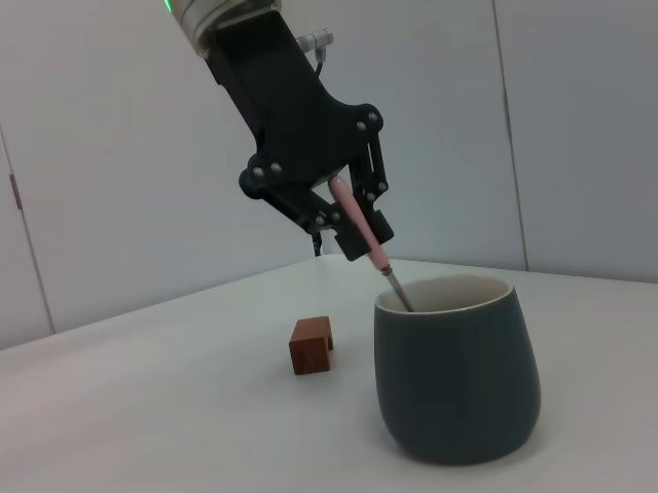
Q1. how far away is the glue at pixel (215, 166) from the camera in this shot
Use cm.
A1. not visible

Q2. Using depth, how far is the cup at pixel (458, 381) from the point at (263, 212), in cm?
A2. 72.3 centimetres

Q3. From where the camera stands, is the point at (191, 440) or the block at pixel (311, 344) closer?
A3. the point at (191, 440)

